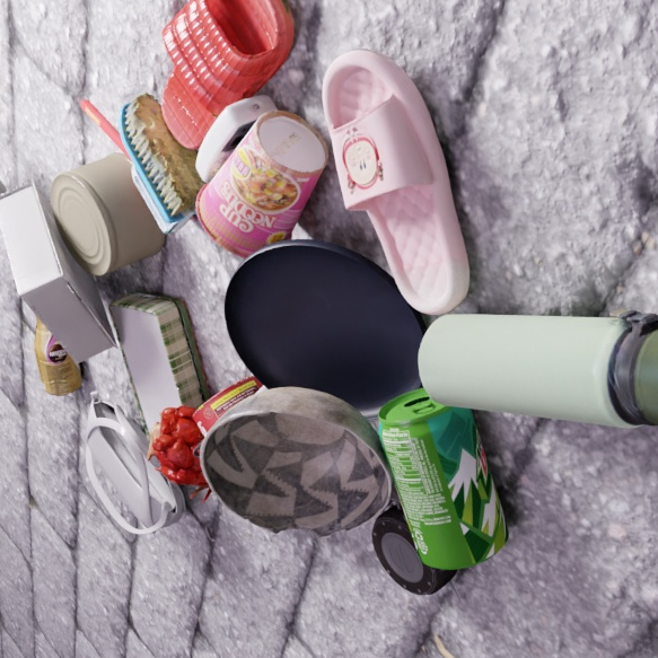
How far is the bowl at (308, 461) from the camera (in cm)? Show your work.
Edge pixels: (200, 462), (387, 462)
Actual size across the line of sight ≈ 17.5 cm
Apparent size = 387 - 200 = 187 px
Focal length ≈ 1040 px
Depth = focal length · actual size / apparent size = 1040 · 17.5 / 187 = 97.3 cm
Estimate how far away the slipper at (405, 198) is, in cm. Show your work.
Edge pixels: (363, 49), (425, 314)
Actual size across the line of sight ≈ 21.8 cm
Apparent size = √((425 - 363)² + (314 - 49)²) = 272 px
Depth = focal length · actual size / apparent size = 1040 · 21.8 / 272 = 83.4 cm
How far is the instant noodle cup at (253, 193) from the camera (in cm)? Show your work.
Edge pixels: (313, 127), (219, 246)
Actual size across the line of sight ≈ 13.5 cm
Apparent size = √((313 - 219)² + (246 - 127)²) = 152 px
Depth = focal length · actual size / apparent size = 1040 · 13.5 / 152 = 92.4 cm
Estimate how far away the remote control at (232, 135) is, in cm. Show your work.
Edge pixels: (268, 96), (197, 172)
Actual size across the line of sight ≈ 9.6 cm
Apparent size = √((268 - 197)² + (172 - 96)²) = 104 px
Depth = focal length · actual size / apparent size = 1040 · 9.6 / 104 = 96.0 cm
